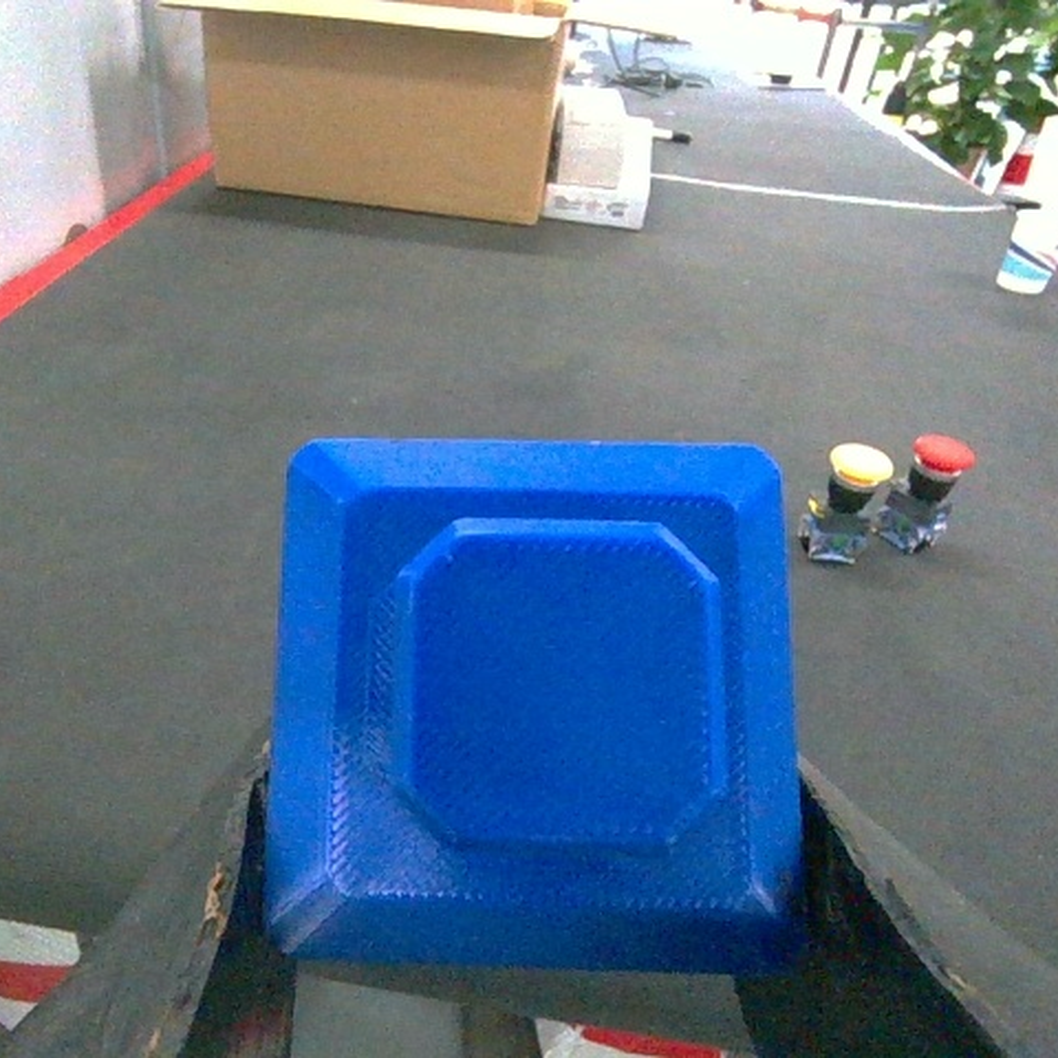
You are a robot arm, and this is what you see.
Picture-wise, does getting the blue bin at (x=532, y=748) to the paper cup at (x=1043, y=232) require moving it down or up?
a. up
b. down
a. up
Moving the paper cup at (x=1043, y=232) so it sits at the blue bin at (x=532, y=748): farther from the camera, or closer to the camera?
a. farther
b. closer
b. closer
Is the blue bin at (x=532, y=748) too wide to fit between the fingers when they open to 2 cm?
a. No
b. Yes
b. Yes
I need the paper cup at (x=1043, y=232) at the blue bin at (x=532, y=748). Do I move it left or right in the picture?
a. right
b. left
b. left
